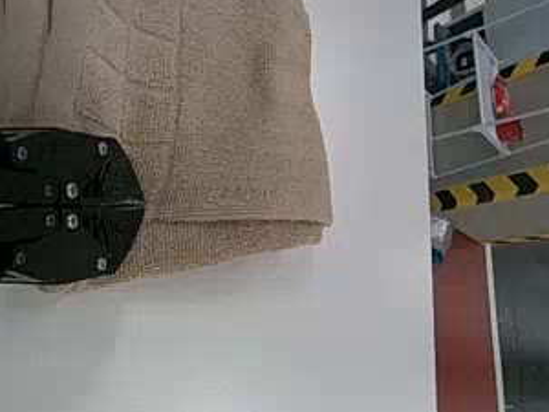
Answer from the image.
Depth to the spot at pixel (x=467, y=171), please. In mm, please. 2090 mm
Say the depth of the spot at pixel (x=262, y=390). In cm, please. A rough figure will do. 25 cm
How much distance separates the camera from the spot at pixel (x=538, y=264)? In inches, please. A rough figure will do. 139 in
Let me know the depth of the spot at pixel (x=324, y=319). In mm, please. 306 mm
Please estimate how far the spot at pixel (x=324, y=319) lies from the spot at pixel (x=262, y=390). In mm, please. 76 mm
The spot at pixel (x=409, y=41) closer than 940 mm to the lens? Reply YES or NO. YES
